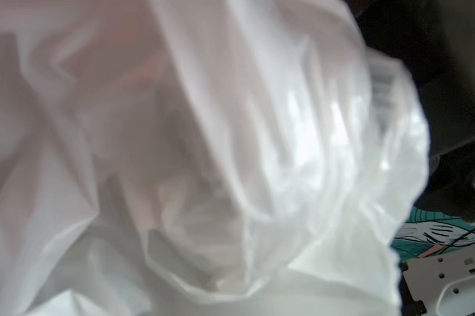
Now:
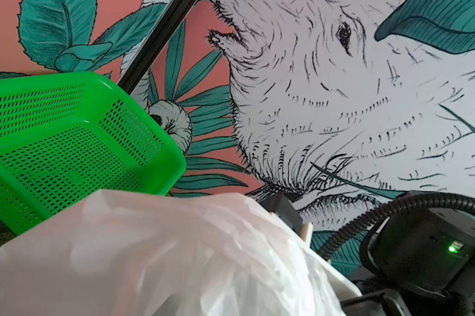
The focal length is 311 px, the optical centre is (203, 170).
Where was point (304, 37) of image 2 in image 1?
out of view
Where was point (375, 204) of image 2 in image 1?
hidden
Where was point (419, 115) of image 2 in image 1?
out of view
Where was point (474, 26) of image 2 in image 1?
out of view
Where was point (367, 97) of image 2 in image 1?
out of view
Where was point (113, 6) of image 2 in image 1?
out of view
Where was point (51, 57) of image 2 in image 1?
out of view
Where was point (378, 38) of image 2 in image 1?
out of view
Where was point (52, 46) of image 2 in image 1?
out of view
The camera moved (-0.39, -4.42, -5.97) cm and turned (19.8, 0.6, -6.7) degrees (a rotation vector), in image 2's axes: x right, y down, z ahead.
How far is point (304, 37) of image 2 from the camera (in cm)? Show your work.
Match in image 1: out of view, so can't triangulate
Depth by eye ≈ 63.9 cm
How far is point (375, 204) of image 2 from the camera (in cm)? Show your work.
Match in image 1: hidden, so can't triangulate
Depth by eye ≈ 62.5 cm
